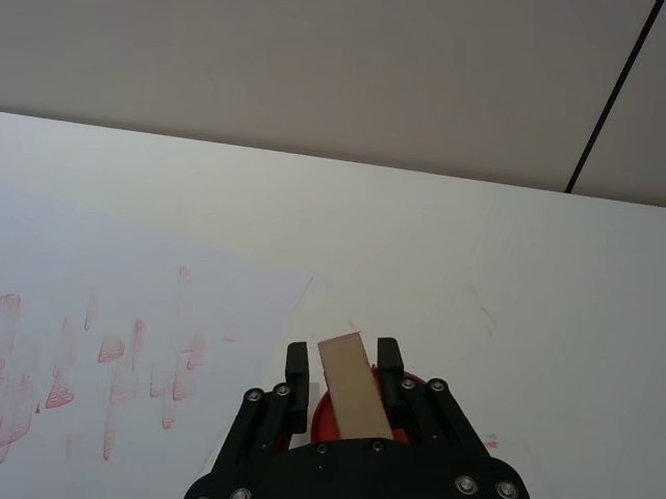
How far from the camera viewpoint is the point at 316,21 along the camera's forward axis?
31.5cm

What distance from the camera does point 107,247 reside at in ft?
0.888

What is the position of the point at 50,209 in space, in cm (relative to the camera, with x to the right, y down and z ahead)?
(-20.8, -2.9, 29.6)

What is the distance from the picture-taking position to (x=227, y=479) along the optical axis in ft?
0.327

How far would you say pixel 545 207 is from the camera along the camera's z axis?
0.323 m

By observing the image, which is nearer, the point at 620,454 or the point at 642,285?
the point at 620,454

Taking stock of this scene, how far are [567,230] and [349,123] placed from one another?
0.196m

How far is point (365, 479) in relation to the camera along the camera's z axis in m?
0.098

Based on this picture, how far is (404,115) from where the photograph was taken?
1.129 ft

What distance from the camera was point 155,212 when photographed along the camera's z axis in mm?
298

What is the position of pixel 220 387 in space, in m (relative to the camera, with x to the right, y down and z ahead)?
(-0.058, 0.070, 0.207)

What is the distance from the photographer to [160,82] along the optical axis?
372mm

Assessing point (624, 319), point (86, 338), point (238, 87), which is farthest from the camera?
point (238, 87)

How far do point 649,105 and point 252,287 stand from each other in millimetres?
319

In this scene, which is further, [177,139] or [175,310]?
[177,139]

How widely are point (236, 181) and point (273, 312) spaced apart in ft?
0.446

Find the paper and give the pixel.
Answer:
(157, 282)

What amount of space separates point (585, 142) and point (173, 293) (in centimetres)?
33.2
